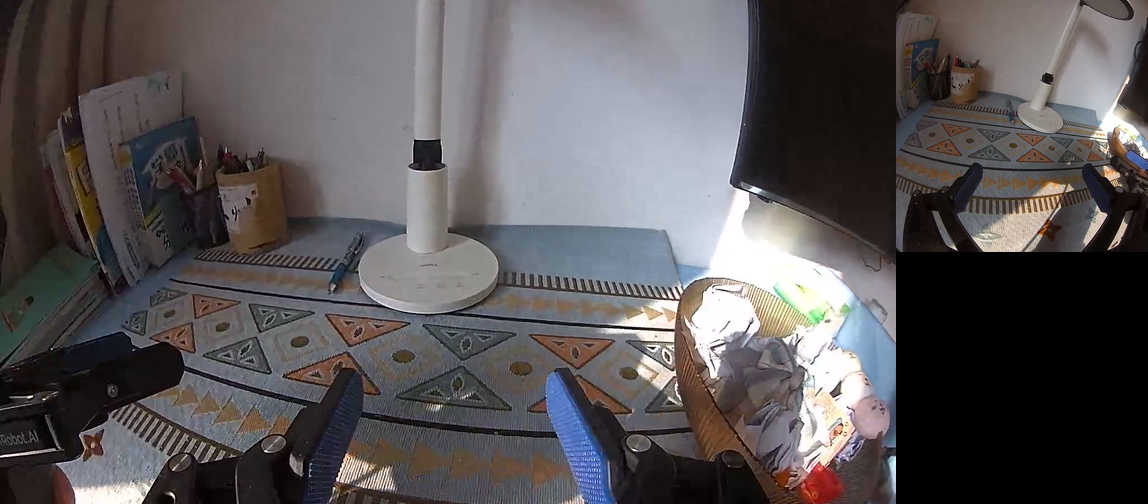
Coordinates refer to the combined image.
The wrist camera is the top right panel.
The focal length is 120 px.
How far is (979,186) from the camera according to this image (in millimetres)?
174

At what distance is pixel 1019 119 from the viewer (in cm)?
36.4

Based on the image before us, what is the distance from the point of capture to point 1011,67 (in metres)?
0.379

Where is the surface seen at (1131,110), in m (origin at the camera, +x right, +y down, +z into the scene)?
(0.552, -0.083, 0.409)

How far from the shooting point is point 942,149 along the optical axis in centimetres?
20.4

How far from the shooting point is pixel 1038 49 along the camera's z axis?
34.5 cm

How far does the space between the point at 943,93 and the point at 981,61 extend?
0.554 ft

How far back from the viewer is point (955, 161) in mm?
197

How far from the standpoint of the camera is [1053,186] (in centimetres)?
20.8

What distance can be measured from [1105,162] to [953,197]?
1.331 feet

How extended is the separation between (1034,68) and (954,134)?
32.9cm

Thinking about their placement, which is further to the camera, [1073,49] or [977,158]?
[1073,49]

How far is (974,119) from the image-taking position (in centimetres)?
30.6

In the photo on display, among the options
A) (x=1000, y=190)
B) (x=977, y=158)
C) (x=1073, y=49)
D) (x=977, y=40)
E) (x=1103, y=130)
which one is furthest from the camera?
(x=1103, y=130)

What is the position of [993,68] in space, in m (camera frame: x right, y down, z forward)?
(-0.102, -0.200, 0.373)

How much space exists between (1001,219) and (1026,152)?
156mm

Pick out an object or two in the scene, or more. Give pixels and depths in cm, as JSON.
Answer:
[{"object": "patterned mat", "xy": [998, 155], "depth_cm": 23.8}, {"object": "dark pen cup", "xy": [939, 85], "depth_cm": 31.1}, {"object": "blue pen", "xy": [1010, 112], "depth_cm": 36.1}, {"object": "woven basket", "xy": [1120, 145], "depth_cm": 26.4}, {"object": "brown pen holder", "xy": [965, 85], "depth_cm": 30.6}]

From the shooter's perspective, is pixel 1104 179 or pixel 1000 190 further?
pixel 1000 190
